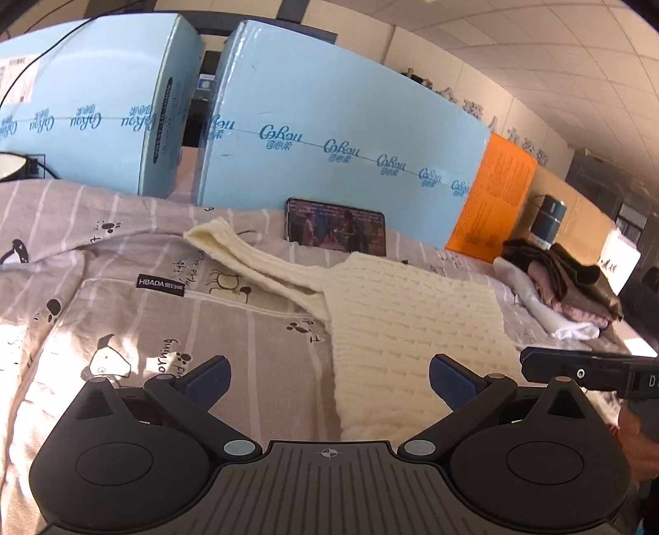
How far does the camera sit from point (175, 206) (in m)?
0.314

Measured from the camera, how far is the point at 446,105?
1.337ft

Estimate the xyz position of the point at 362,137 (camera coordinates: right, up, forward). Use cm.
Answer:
(4.2, 20.0, 38.7)

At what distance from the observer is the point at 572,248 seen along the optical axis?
2.237 feet

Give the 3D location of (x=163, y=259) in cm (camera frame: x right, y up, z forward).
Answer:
(-16.6, 2.4, 27.3)

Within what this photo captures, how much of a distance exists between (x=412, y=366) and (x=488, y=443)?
18.2cm

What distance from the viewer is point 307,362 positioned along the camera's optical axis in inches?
8.73

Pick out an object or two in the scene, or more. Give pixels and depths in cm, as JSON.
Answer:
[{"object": "cream knitted sweater", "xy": [404, 313], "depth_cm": 29.4}, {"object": "phone", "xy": [336, 226], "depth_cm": 42.2}, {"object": "orange box", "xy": [494, 198], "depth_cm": 60.2}, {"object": "dark flask", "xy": [550, 220], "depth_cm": 56.5}, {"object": "grey patterned bedsheet", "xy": [124, 288], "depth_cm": 21.5}]

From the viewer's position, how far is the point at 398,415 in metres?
0.187

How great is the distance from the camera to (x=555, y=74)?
2227mm

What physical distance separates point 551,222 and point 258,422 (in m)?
0.714

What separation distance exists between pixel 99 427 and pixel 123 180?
0.360 metres

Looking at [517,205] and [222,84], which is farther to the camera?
[517,205]

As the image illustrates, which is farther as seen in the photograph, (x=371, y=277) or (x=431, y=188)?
(x=431, y=188)

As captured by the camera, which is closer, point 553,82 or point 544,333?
point 544,333

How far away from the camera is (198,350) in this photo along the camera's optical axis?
0.650 feet

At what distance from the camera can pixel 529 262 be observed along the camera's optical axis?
0.496 m

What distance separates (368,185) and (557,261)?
0.389 meters
